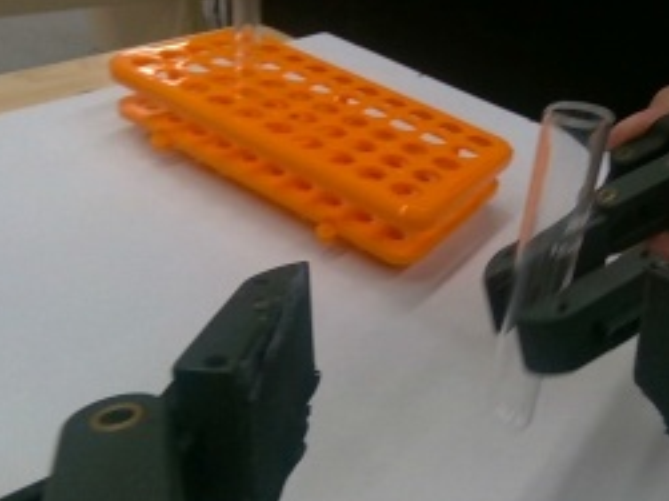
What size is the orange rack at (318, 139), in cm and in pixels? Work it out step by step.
True size: about 24.8 cm
Edge pixels: (113, 58), (470, 214)
Apparent size = sqrt((470 - 113)^2 + (214 - 58)^2) = 390 px
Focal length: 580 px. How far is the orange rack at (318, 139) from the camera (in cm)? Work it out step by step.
Distance from the camera = focal length * true size / apparent size = 580 * 24.8 / 390 = 36.9 cm
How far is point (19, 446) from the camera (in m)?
0.22
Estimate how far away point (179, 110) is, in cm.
35.1
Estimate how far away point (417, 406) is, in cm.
26.6
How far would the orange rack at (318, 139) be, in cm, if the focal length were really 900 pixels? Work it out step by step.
Distance from the camera = focal length * true size / apparent size = 900 * 24.8 / 390 = 57.2 cm
